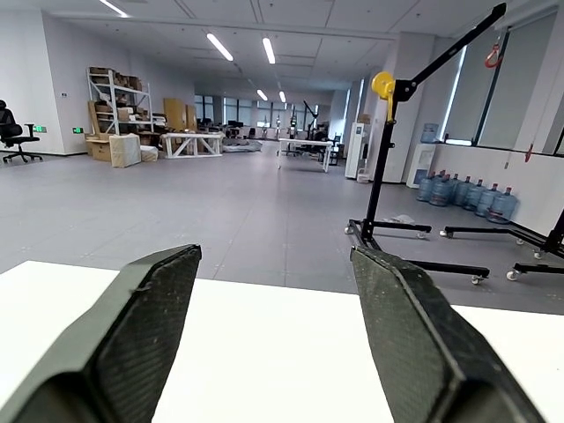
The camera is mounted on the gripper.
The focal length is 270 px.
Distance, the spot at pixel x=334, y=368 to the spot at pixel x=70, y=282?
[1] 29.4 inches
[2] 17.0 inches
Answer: [2] 17.0 inches
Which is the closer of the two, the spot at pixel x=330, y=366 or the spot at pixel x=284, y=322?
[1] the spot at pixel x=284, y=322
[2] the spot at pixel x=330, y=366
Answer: [2] the spot at pixel x=330, y=366
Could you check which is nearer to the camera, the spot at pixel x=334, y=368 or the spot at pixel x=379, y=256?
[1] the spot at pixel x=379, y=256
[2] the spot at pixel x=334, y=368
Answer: [1] the spot at pixel x=379, y=256
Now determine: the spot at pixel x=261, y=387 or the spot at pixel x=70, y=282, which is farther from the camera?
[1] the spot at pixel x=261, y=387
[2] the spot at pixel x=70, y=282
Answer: [2] the spot at pixel x=70, y=282
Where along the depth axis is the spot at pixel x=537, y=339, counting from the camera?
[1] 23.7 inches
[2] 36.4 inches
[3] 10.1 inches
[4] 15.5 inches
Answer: [4] 15.5 inches
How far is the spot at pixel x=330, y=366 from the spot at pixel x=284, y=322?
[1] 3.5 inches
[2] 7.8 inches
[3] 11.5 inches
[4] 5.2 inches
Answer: [1] 3.5 inches
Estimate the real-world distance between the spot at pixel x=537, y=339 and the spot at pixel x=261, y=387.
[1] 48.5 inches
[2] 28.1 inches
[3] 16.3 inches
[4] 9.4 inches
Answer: [3] 16.3 inches
